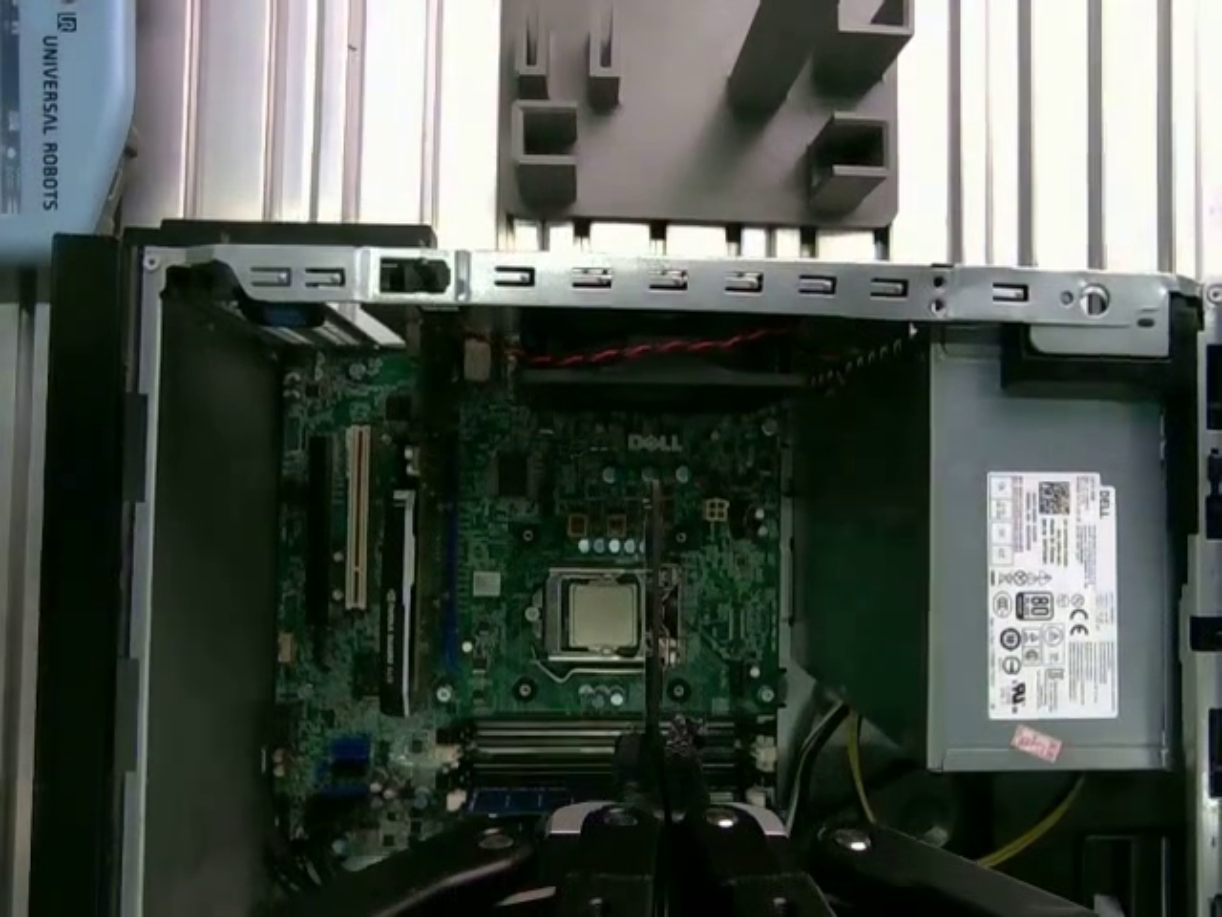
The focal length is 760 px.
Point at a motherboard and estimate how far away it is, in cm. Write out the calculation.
Pixel: (468, 581)
Edge pixels: (279, 604), (777, 621)
Size in pixels = sqrt((777 - 279)**2 + (621 - 604)**2) = 498 px
Real size ~ 24.3 cm
Distance from the camera = focal length * real size / size in pixels = 760 * 24.3 / 498 = 37.1 cm
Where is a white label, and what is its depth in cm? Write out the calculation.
Pixel: (1051, 612)
Edge pixels: (1053, 474), (1053, 719)
Size in pixels = 719 - 474 = 245 px
Real size ~ 7.7 cm
Distance from the camera = focal length * real size / size in pixels = 760 * 7.7 / 245 = 23.9 cm
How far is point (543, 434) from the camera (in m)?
0.37
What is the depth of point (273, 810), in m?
0.35
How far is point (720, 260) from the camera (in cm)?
21.9
